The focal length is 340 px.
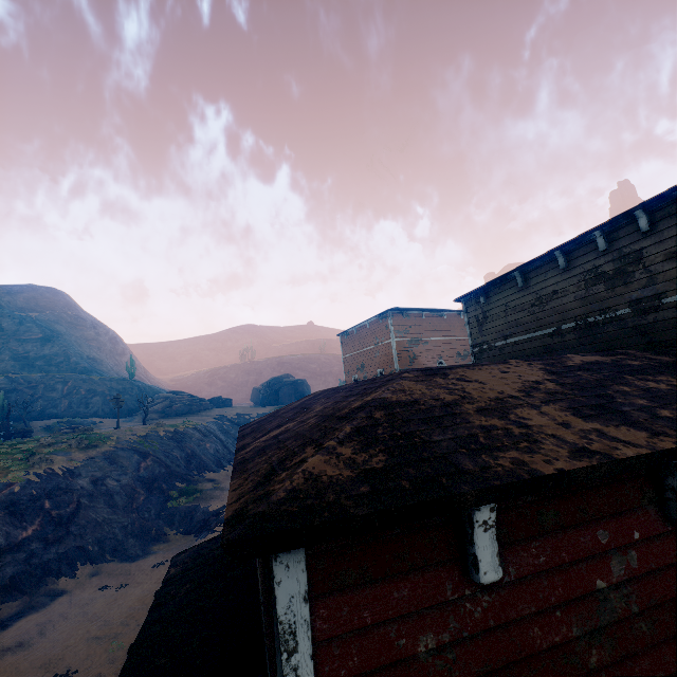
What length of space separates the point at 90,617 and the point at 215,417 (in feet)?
105

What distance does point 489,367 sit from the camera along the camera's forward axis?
4.54m

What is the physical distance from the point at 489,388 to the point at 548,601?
75.0 inches

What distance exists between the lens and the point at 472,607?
6.74ft

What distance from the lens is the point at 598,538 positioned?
2387 millimetres

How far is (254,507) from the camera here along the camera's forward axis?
1840mm

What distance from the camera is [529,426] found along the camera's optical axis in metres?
2.74

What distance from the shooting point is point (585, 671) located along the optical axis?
85.0 inches

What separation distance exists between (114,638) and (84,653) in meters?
0.91

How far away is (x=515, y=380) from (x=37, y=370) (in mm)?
69898

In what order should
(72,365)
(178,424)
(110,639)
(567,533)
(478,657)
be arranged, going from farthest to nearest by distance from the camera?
(72,365) > (178,424) > (110,639) > (567,533) > (478,657)

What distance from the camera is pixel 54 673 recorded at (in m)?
10.9

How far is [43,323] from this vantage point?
6097 cm

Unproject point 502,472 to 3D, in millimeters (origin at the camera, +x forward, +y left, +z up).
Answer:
(2098, -1019, -829)

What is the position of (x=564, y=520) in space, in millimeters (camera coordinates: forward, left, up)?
(2336, -1559, -1259)

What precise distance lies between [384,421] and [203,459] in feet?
106

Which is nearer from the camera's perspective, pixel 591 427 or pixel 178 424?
pixel 591 427

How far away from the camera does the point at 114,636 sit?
492 inches

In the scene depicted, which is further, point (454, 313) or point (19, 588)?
point (454, 313)

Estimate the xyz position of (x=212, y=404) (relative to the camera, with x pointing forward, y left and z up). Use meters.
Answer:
(52.97, 19.78, -10.35)

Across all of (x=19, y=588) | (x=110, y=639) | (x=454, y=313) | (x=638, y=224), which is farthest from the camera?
(x=454, y=313)

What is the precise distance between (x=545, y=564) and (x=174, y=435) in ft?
115
